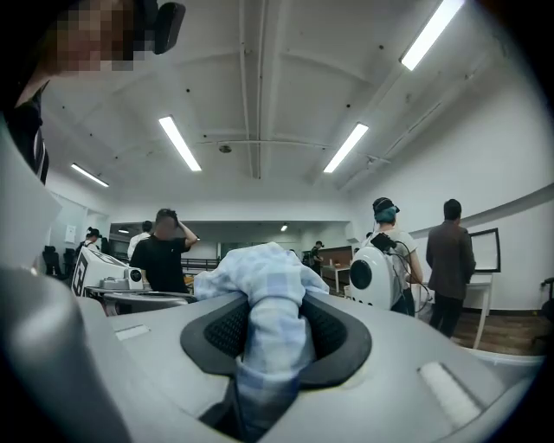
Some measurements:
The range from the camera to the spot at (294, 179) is 12.1 feet.
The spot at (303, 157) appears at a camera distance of 9.6 feet.
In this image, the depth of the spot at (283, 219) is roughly 11.2 feet.
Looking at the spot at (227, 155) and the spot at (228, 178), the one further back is the spot at (228, 178).
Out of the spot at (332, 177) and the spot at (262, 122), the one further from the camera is the spot at (332, 177).
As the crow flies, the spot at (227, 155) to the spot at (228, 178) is 2.4 feet.
